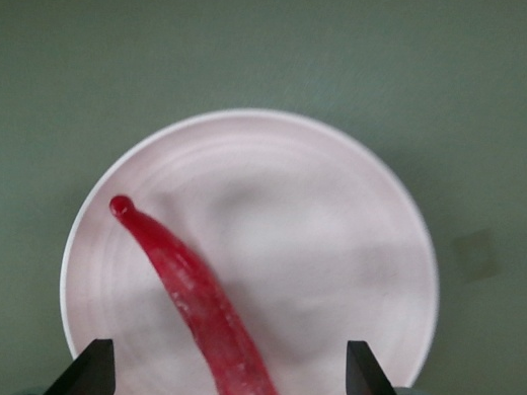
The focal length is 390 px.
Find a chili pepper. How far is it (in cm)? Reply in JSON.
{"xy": [204, 319], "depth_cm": 20.7}
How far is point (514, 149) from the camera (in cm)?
22.0
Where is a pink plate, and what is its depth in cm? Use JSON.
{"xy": [334, 208], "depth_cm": 21.8}
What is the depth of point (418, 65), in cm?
21.7
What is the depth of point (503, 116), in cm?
21.9
